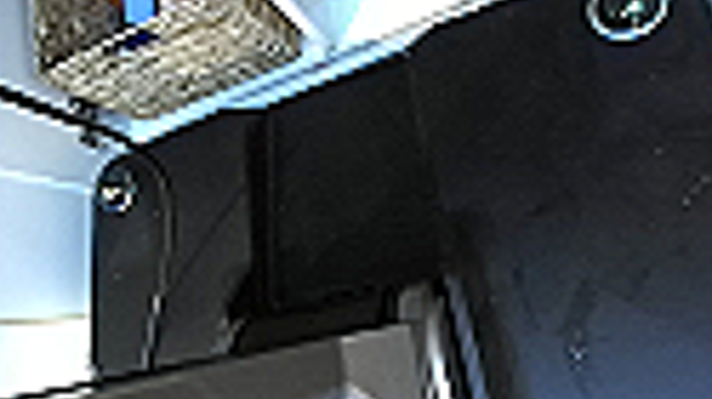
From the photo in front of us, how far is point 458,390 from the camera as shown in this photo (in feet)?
1.10

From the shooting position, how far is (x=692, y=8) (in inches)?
15.63

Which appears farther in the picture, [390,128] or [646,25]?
[390,128]

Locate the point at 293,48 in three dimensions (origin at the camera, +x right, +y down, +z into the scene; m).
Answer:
(-0.090, -0.216, 0.721)

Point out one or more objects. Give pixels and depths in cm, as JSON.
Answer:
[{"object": "woven basket", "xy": [156, 25], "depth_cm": 60.2}]

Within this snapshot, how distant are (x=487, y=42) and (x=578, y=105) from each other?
0.329 ft

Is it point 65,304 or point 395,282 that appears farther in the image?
point 65,304

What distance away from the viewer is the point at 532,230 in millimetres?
398

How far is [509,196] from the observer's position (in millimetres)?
413

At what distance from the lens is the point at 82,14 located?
0.76 metres

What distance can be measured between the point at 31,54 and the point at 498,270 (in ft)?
2.32

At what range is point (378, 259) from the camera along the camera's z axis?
47.1 centimetres

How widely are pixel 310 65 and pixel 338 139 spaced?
25.6 cm

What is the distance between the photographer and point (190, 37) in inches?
25.09

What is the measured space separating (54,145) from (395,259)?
53.8 cm

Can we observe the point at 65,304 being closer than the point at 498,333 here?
No

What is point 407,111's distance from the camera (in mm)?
517

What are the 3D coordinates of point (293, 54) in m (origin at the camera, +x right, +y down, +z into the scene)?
(-0.091, -0.210, 0.728)
